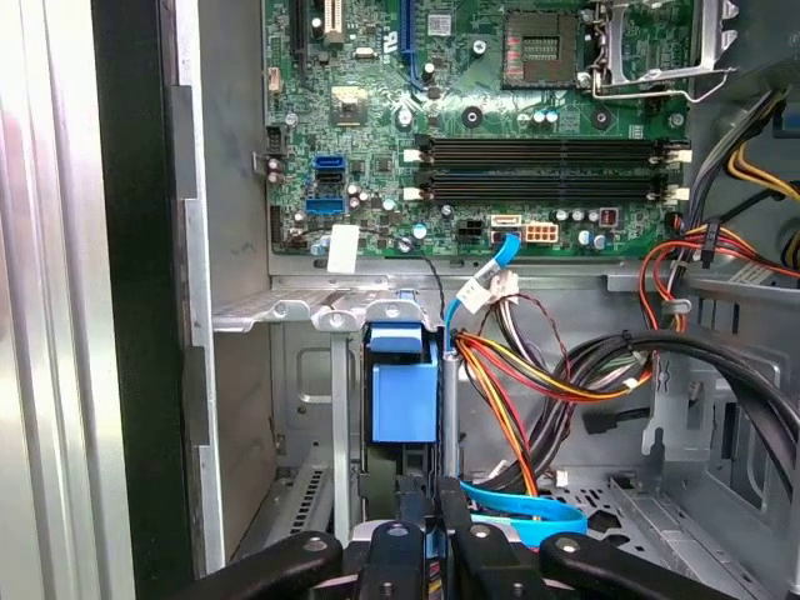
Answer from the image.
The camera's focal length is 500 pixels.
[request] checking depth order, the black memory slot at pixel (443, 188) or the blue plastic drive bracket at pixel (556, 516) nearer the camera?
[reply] Should be the blue plastic drive bracket.
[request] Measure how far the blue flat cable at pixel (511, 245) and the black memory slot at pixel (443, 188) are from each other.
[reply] Estimated: 61 millimeters.
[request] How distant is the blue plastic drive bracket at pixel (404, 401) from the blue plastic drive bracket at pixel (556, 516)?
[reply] Straight line: 90 millimeters.
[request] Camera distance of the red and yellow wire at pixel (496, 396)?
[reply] The camera is 250 millimeters from the red and yellow wire at pixel (496, 396).
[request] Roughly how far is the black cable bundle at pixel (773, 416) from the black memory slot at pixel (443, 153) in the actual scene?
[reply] About 206 millimeters, straight-line.
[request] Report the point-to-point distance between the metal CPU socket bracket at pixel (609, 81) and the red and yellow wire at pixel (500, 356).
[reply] Approximately 173 millimeters.
